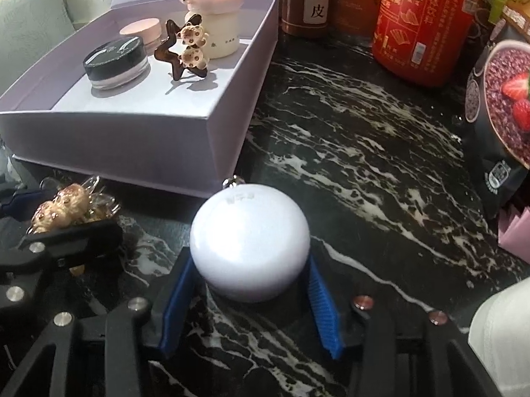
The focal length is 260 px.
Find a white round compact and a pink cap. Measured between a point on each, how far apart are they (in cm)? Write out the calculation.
White round compact: at (250, 236), depth ~ 9.8 cm
Pink cap: at (148, 29), depth ~ 24.2 cm
Difference across the image ~ 22.5 cm
Depth difference = 24.2 - 9.8 = 14.4 cm
Total distance = sqrt(difference across the image**2 + depth difference**2) = sqrt(22.5**2 + 14.4**2) = 26.7 cm
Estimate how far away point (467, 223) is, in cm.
13.3
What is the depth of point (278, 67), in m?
0.236
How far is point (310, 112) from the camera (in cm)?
19.5
